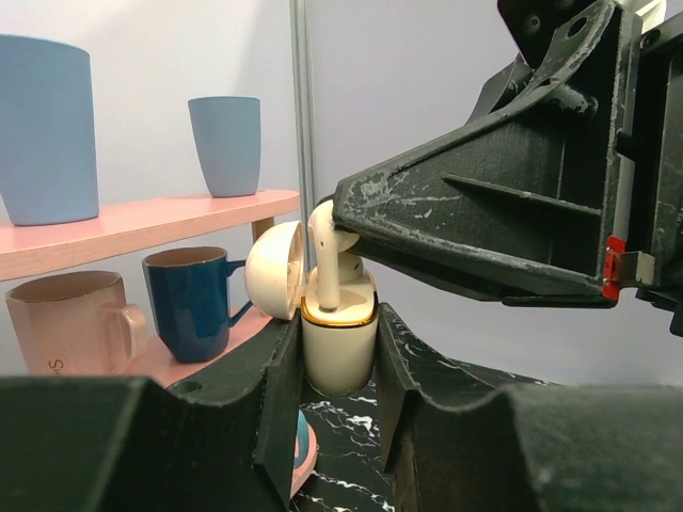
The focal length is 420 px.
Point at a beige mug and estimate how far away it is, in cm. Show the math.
Pixel: (77, 325)
Edge pixels: (17, 337), (143, 313)
Size in pixels = √((143 - 17)² + (337 - 313)²) = 128 px
True size ≈ 9.7 cm
Distance = focal length · true size / size in pixels = 420 · 9.7 / 128 = 31.8 cm
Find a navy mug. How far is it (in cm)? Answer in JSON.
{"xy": [188, 288], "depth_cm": 41.0}
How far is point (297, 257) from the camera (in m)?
0.13
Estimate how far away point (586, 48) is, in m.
0.13
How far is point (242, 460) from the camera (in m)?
0.06
